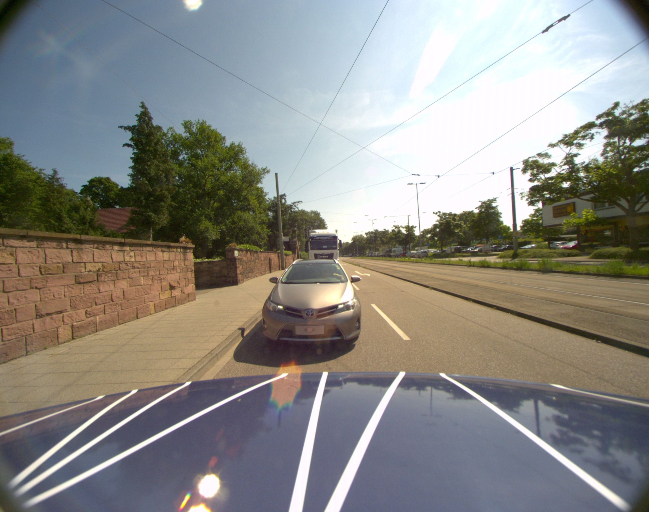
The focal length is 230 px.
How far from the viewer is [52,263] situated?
3.94 meters

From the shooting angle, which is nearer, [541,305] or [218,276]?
[541,305]

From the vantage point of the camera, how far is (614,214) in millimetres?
22467

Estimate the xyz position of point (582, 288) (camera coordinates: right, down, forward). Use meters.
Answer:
(9.02, 1.05, 8.00)

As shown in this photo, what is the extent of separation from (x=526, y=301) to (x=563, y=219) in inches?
1219

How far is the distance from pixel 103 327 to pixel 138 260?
169cm

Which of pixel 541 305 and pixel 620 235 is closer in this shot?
pixel 541 305

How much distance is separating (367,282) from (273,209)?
27445mm

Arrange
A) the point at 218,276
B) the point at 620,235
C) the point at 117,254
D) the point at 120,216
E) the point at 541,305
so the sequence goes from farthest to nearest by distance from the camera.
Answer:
1. the point at 120,216
2. the point at 620,235
3. the point at 218,276
4. the point at 541,305
5. the point at 117,254

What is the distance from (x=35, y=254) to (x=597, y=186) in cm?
2916

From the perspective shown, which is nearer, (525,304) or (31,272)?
(31,272)

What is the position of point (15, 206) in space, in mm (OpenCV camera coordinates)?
(-31872, -5390, 23445)

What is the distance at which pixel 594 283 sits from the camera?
8.78 metres

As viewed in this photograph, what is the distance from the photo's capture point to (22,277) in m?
3.53

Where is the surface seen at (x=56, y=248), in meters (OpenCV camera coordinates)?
(-4.74, -0.18, 4.00)

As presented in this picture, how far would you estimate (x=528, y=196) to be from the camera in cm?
2113

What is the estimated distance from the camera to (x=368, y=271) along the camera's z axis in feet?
68.8

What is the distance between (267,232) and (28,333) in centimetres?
2906

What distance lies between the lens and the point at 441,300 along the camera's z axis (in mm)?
8036

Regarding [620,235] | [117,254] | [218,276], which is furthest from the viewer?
[620,235]

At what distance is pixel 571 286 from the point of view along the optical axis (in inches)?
332

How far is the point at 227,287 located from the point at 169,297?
226 inches

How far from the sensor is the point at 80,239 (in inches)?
760
